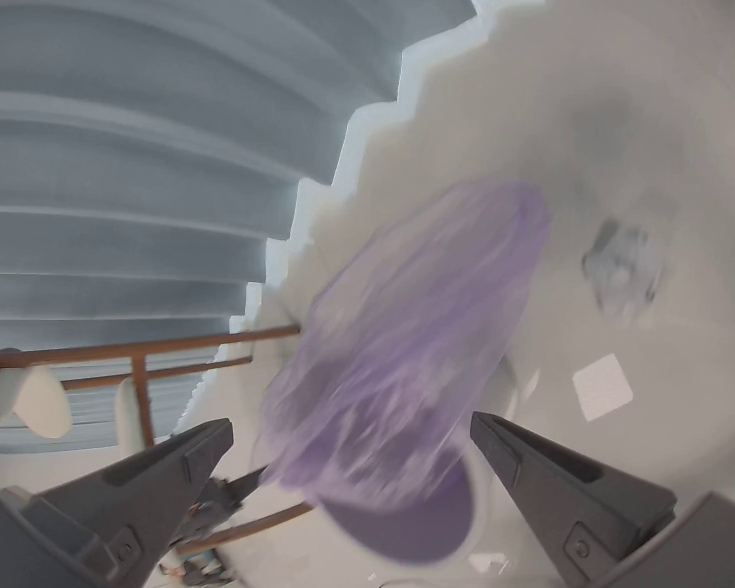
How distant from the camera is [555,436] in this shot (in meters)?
0.28

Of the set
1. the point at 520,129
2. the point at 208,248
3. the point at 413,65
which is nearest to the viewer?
the point at 520,129

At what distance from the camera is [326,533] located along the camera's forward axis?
0.60 metres

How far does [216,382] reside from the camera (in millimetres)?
1139

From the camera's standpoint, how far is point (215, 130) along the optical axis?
327mm

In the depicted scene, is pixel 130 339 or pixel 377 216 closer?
pixel 377 216

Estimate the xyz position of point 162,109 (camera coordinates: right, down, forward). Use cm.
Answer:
(-28.7, -26.5, 25.7)

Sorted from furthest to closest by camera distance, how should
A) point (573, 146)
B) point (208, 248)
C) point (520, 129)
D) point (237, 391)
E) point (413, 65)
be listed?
1. point (237, 391)
2. point (208, 248)
3. point (413, 65)
4. point (520, 129)
5. point (573, 146)

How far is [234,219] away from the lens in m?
0.52

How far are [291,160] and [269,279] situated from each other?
0.41 meters

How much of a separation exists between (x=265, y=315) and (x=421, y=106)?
27.45 inches

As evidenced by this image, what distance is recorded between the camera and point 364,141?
1.704 feet

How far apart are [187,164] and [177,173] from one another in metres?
0.03

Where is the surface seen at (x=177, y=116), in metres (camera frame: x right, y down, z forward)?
(-0.273, -0.260, 0.277)

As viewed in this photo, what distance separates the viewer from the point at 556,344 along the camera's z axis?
0.29 m

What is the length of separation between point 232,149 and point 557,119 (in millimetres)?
501

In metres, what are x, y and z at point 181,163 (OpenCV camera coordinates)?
(-0.357, -0.256, 0.401)

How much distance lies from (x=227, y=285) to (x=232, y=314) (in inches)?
3.94

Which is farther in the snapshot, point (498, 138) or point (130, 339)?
point (130, 339)

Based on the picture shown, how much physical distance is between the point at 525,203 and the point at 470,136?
0.15 m

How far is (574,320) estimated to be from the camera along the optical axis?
0.28 m

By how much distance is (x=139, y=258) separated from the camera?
472mm
